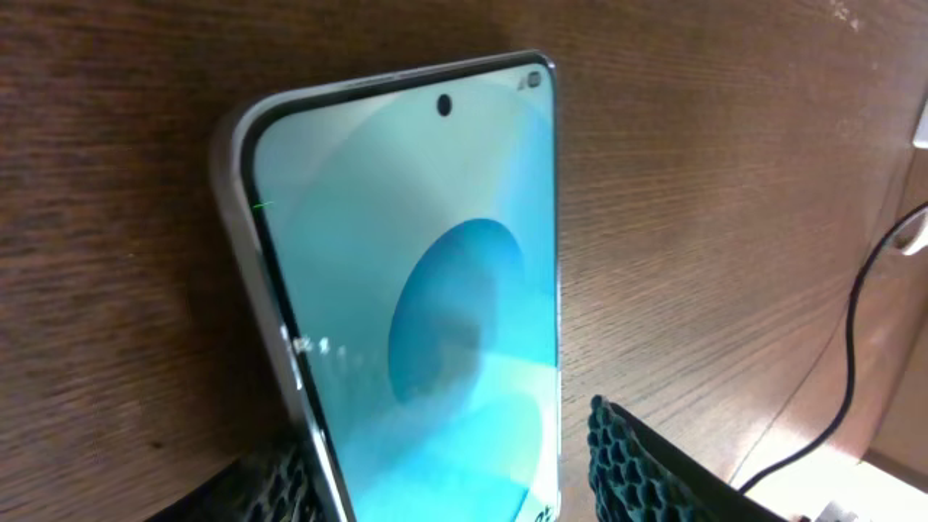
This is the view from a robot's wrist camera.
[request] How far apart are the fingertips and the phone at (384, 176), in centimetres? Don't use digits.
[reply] five centimetres
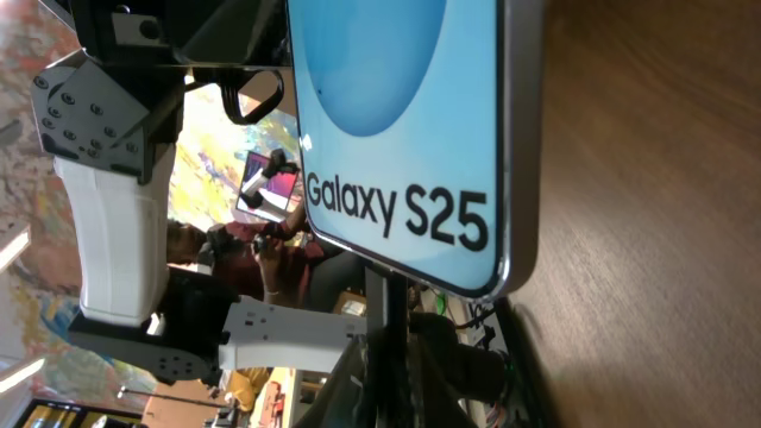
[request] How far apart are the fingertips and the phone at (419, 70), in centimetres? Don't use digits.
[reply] seven centimetres
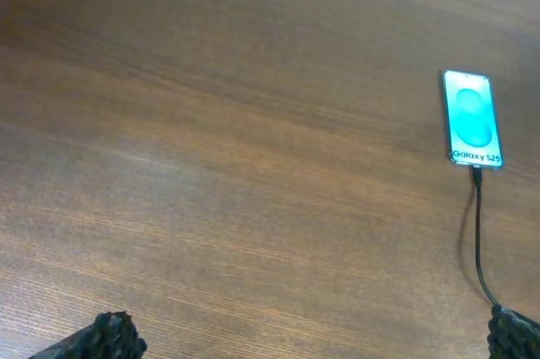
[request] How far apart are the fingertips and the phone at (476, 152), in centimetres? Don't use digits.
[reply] forty-four centimetres
